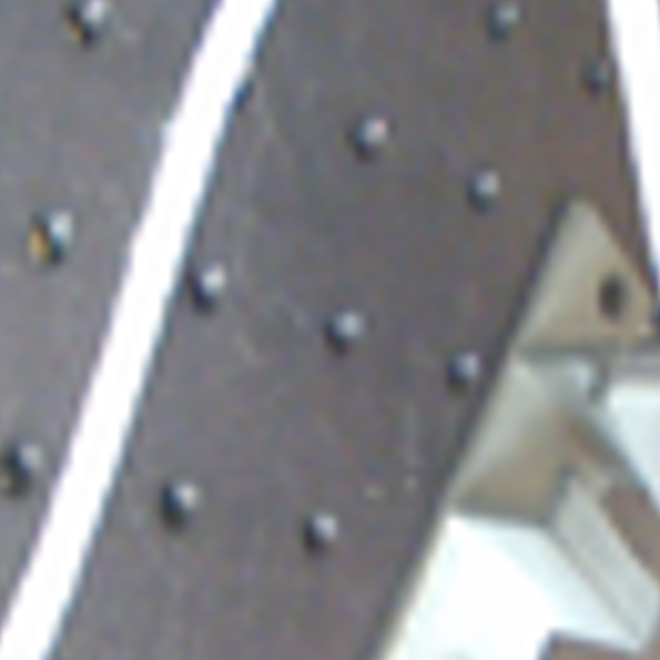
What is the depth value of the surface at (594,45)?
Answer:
0.204 m
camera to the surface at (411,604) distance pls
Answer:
0.176 m
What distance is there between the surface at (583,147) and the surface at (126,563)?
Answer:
0.105 m
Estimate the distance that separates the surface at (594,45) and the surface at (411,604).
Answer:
0.089 m
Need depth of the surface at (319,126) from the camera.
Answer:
0.172 m
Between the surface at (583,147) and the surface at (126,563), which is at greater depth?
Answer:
the surface at (583,147)
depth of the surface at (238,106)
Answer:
0.165 m
